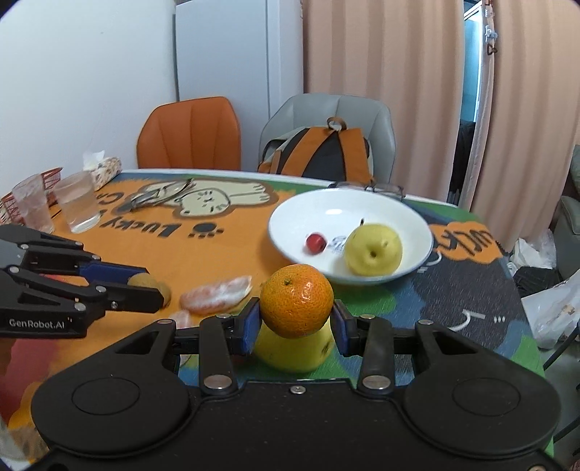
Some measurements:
### Would a block dropped immediately to the image-right of the peeled pomelo segment located at (214, 298) crowd the space between the peeled pomelo segment located at (214, 298) and the small red fruit located at (315, 241)?
Options: yes | no
yes

### If this photo were rotated a quarter turn clockwise, would the peeled pomelo segment located at (214, 298) end up above or below the large yellow fruit located at (373, 247)?
Options: above | below
above

